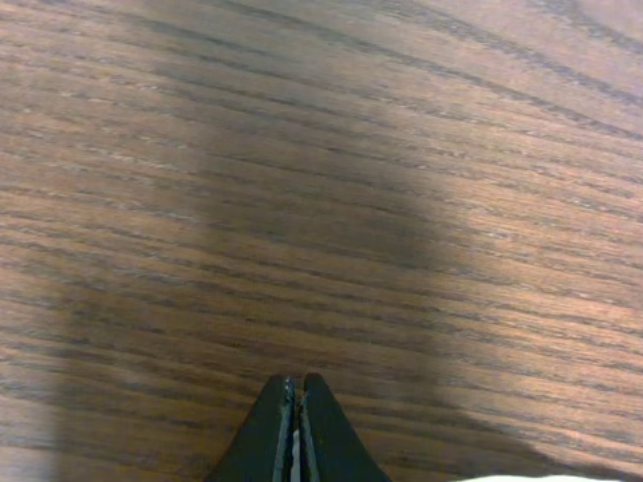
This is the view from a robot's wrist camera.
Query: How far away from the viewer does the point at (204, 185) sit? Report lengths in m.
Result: 0.104 metres
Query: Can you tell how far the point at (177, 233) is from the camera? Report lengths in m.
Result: 0.100 metres
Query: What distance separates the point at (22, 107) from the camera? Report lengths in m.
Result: 0.098 metres
